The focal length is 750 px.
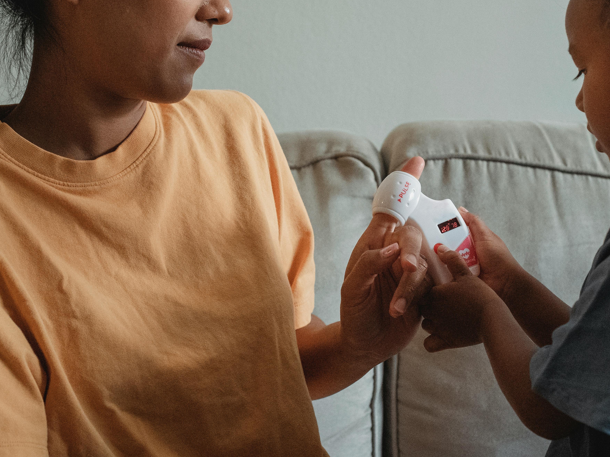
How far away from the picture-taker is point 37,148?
2.45 ft

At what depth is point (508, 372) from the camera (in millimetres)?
724

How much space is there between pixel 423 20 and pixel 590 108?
2.03ft

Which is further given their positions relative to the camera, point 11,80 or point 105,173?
point 11,80

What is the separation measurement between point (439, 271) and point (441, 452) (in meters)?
0.35

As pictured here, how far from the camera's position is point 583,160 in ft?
3.76

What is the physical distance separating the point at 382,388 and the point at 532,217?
1.14 feet

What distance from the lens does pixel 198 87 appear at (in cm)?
136

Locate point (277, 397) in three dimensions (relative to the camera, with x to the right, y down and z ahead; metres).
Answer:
(-0.03, 0.18, 0.82)

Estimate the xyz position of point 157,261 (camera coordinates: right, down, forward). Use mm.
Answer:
(-148, 33, 789)

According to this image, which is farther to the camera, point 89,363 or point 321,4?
point 321,4

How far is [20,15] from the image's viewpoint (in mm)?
808

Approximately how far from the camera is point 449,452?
1.08 metres

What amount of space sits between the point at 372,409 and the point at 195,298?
44cm

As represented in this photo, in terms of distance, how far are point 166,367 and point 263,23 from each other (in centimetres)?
75

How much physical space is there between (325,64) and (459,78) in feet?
0.83

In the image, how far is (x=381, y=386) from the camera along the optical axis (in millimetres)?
1158

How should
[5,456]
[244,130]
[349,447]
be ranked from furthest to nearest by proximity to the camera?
[349,447] → [244,130] → [5,456]

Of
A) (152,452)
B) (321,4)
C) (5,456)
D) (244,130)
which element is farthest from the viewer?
(321,4)

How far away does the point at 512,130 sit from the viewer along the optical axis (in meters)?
1.17

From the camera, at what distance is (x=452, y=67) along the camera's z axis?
1.37 m

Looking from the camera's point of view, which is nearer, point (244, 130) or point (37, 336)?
point (37, 336)

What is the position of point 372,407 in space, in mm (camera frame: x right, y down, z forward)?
(102, 268, 1134)
